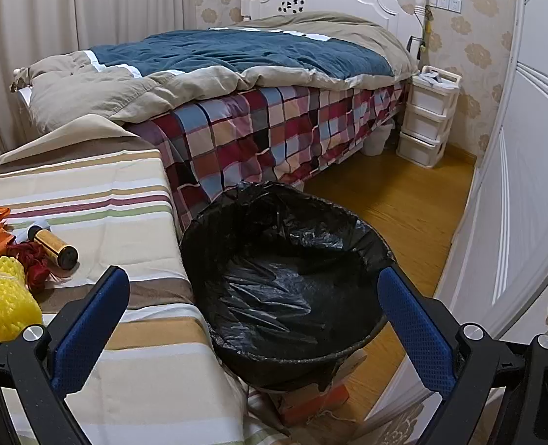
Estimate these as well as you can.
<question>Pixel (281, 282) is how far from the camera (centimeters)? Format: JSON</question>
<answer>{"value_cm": 44.6}</answer>
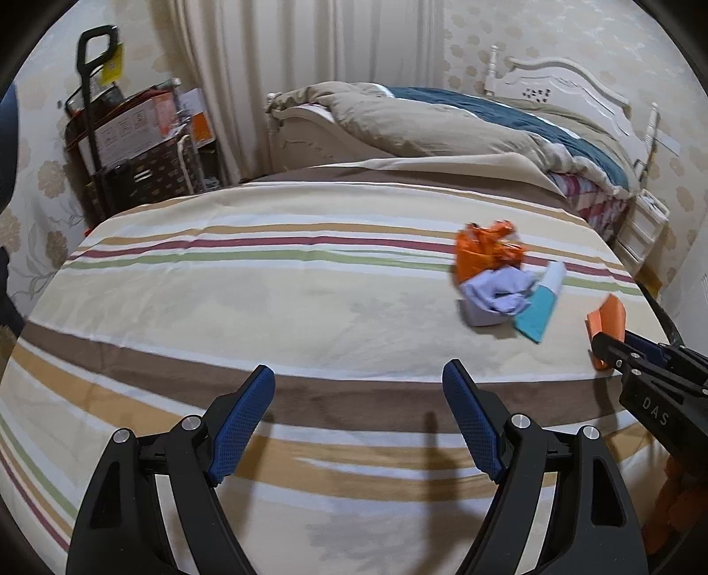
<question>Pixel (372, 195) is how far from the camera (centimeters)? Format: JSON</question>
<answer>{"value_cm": 27.2}</answer>
